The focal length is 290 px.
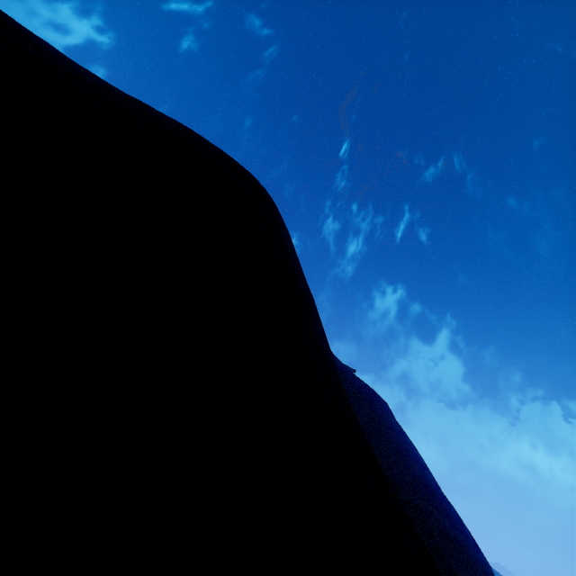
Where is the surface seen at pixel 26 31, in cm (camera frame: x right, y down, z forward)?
(-184, -181, 203)

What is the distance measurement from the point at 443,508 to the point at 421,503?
8.76 ft

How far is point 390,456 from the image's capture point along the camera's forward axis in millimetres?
16812

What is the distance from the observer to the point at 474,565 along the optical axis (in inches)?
503

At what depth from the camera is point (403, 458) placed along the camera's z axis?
17.5 metres

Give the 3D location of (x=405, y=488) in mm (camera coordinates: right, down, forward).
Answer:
(6222, 10609, 15258)

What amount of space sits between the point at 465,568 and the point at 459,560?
1.05ft

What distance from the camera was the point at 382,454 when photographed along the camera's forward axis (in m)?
16.7

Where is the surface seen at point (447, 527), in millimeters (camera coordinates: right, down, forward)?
(7358, 11048, 13266)

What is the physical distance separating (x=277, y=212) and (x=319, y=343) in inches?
59.5

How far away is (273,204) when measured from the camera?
3.02 metres

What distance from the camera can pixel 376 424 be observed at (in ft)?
60.1

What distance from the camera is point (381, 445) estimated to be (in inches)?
677

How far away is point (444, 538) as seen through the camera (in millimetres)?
12609

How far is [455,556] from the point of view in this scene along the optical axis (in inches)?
484
